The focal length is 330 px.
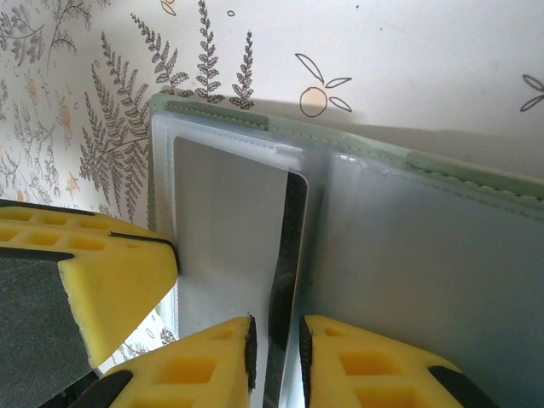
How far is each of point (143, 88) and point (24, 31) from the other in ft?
0.497

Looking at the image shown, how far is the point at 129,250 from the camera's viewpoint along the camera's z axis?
107 mm

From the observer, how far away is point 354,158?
0.078 m

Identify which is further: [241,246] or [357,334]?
[241,246]

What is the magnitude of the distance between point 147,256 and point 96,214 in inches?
1.47

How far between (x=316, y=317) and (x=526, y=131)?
0.061 meters

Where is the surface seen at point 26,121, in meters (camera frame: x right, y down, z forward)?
(-0.191, -0.064, 0.258)

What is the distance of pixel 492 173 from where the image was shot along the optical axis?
64 millimetres

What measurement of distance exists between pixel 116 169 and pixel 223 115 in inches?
3.54

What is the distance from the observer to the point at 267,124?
3.87 inches

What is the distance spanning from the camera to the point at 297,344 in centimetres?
9.8

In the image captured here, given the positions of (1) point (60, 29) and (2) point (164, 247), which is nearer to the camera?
(2) point (164, 247)

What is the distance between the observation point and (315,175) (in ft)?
0.275

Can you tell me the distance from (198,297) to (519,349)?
99mm

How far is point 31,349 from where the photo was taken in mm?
90

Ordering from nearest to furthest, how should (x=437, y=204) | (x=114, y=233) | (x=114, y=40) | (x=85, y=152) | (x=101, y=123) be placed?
(x=437, y=204)
(x=114, y=233)
(x=114, y=40)
(x=101, y=123)
(x=85, y=152)

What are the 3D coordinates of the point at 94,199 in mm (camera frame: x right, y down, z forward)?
(-107, -3, 200)

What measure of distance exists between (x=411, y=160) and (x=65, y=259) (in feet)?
0.300

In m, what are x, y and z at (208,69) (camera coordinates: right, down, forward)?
(-0.022, -0.045, 0.113)

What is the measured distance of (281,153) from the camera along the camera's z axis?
0.088 meters

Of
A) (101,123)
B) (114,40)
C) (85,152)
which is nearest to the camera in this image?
(114,40)

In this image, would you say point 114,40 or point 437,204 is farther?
point 114,40

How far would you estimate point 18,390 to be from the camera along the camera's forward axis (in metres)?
0.091
